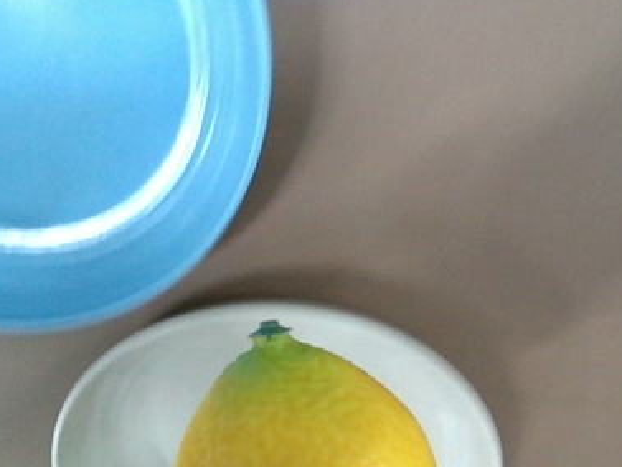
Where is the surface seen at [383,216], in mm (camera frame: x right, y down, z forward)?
(28, -6, 245)

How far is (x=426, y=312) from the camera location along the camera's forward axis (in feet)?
0.862

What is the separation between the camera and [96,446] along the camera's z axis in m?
0.284

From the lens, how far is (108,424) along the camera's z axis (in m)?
0.283

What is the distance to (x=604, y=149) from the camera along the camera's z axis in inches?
8.98

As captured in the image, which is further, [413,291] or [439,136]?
[413,291]

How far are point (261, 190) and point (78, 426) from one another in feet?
0.428

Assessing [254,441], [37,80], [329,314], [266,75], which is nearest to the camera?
[254,441]

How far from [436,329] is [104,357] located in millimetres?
136

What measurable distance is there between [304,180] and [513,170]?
78 mm

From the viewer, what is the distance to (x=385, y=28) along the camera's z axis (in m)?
0.215

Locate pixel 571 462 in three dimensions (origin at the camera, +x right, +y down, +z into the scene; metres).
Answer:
(0.127, 0.112, 0.295)

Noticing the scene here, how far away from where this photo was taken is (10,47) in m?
0.216

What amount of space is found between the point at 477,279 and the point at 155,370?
139mm

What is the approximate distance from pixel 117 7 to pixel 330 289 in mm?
126

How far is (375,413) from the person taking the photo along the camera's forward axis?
12.9 cm

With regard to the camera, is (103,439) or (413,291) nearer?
(413,291)

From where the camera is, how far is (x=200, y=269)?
26.0 cm

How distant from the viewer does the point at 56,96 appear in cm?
22.2

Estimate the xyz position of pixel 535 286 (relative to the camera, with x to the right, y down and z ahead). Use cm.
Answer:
(9.2, 2.2, 25.4)

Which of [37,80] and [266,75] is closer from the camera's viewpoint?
[266,75]

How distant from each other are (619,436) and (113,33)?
0.895 ft

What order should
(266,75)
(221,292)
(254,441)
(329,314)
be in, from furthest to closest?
1. (221,292)
2. (329,314)
3. (266,75)
4. (254,441)
